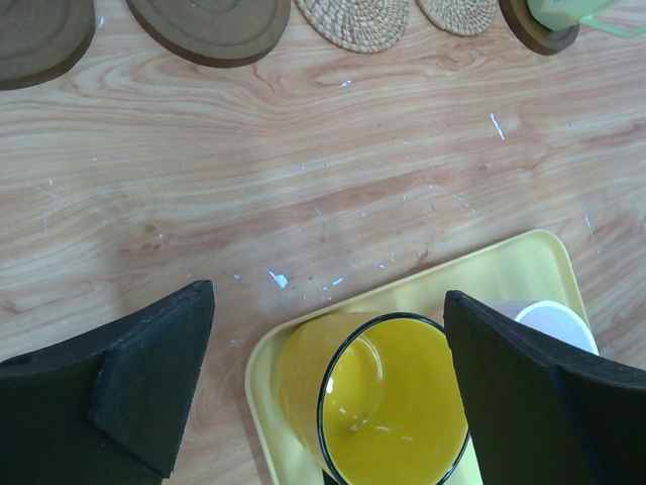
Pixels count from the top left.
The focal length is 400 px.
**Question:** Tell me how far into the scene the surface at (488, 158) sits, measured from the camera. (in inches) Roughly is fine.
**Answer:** 14 in

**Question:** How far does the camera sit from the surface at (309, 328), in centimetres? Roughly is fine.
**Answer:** 23 cm

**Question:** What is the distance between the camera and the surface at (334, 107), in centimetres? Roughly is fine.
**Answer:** 29 cm

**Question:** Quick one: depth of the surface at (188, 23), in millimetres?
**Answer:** 249 mm

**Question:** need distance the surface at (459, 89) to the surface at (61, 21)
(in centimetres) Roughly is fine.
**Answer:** 30 cm

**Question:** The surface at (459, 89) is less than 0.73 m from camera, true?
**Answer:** yes

